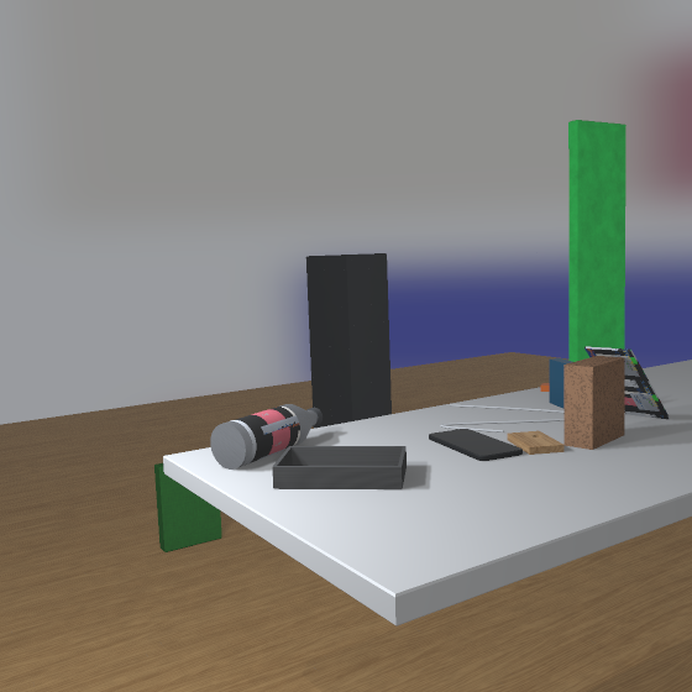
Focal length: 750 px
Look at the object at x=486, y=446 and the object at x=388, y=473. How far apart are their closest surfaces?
0.100 m.
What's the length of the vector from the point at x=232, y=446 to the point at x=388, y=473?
0.240 m.
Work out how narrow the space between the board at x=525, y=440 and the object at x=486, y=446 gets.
0.007 m.
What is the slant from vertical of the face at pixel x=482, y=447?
90°.
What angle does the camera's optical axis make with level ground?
7°.
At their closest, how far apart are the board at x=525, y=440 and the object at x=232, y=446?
0.296 m.
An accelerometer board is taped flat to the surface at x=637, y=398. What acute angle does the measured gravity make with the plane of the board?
49°.
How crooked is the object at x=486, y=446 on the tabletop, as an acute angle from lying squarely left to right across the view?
67°.
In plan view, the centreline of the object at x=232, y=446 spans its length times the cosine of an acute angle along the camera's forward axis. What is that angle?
33°.
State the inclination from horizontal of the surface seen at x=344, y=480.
90°.
